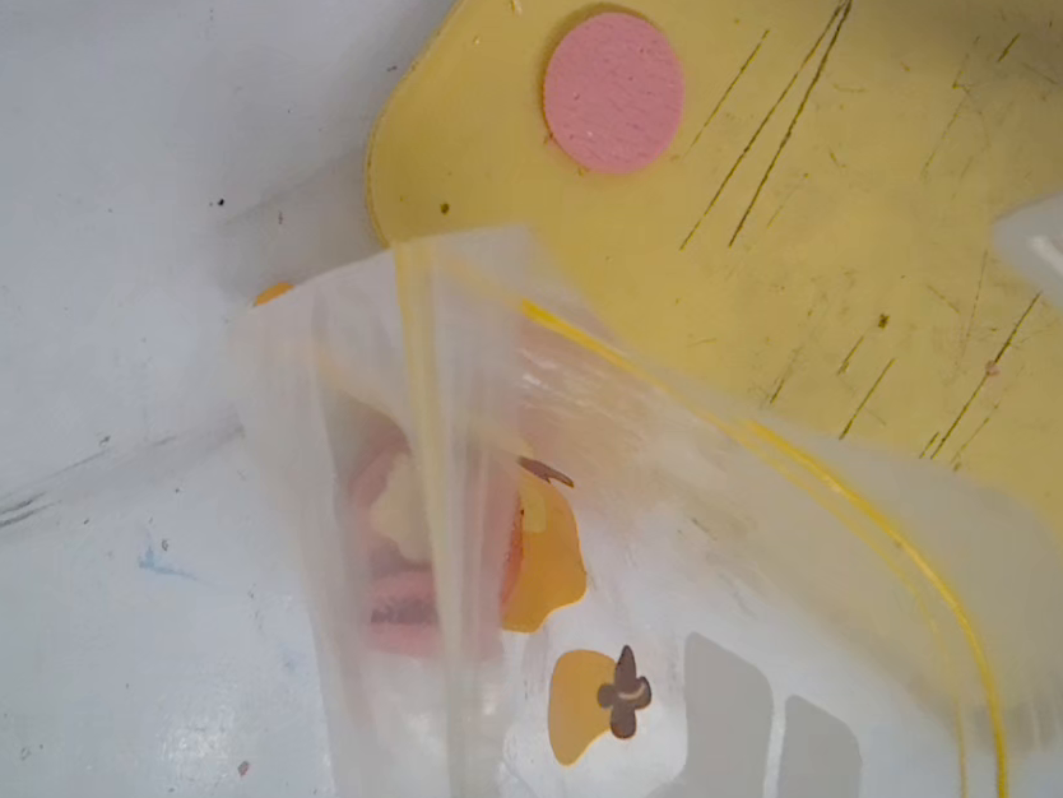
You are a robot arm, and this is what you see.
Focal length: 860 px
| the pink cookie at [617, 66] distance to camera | 25.1 centimeters |
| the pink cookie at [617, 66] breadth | 4.2 centimeters |
